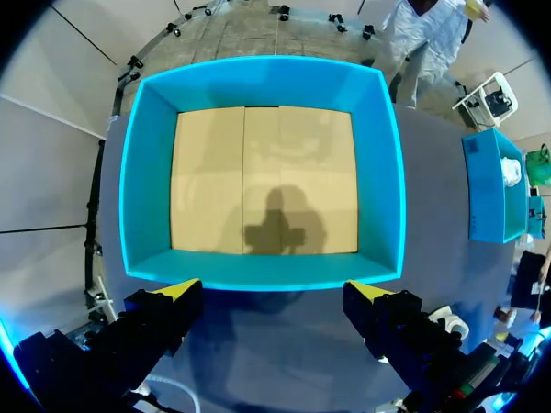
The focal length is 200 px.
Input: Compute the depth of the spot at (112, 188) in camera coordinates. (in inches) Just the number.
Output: 13.3
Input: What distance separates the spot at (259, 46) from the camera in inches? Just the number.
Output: 44.1
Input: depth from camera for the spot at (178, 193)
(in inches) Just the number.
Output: 13.2
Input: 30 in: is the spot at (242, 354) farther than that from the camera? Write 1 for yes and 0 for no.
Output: 0
